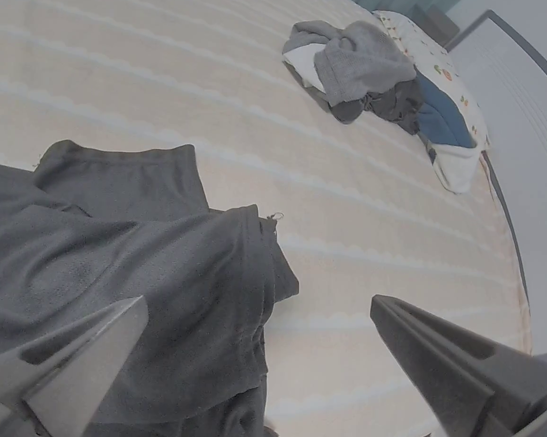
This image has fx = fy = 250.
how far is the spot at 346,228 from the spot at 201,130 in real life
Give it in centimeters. Around 20 centimeters.
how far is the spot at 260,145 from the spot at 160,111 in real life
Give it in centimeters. Around 12 centimeters.
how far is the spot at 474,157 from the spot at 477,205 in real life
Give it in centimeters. Around 21 centimeters.
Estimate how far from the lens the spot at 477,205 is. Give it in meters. Depth: 0.57 meters.
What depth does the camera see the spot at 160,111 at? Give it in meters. It's 0.22 meters away.
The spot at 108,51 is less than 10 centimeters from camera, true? nope
